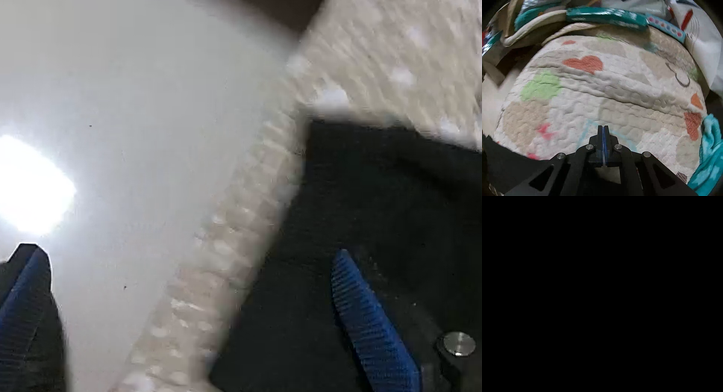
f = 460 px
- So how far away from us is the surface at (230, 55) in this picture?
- Approximately 56.6 cm
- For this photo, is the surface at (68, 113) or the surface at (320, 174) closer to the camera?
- The surface at (320, 174)
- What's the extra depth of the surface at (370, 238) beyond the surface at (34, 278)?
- Approximately 3.6 cm
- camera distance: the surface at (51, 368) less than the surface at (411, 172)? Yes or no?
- No
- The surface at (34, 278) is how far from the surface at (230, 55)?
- Approximately 51.0 cm
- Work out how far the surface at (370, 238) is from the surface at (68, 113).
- Approximately 43.1 cm
